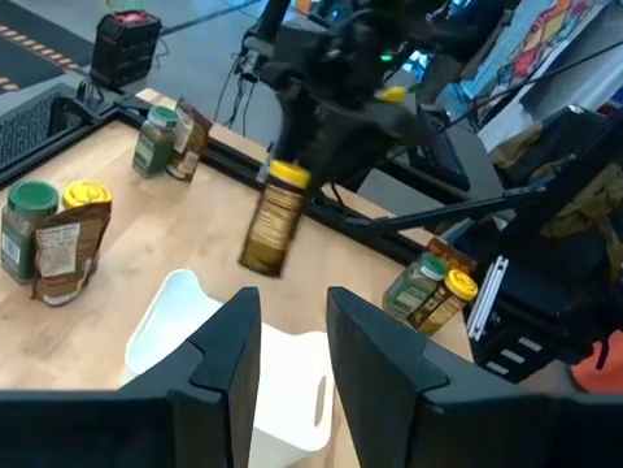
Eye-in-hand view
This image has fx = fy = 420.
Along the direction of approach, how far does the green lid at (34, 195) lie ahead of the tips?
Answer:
Something like 29.7 centimeters.
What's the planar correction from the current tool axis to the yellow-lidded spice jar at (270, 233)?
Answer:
It's 0.6 centimeters to the right and 8.0 centimeters down.
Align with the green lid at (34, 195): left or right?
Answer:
Left, that's it.
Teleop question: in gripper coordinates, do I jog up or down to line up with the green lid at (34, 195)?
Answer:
To aim directly at the green lid at (34, 195), the end effector must shift, in its own frame, down.
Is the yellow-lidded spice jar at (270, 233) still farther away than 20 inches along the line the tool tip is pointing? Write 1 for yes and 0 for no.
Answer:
0
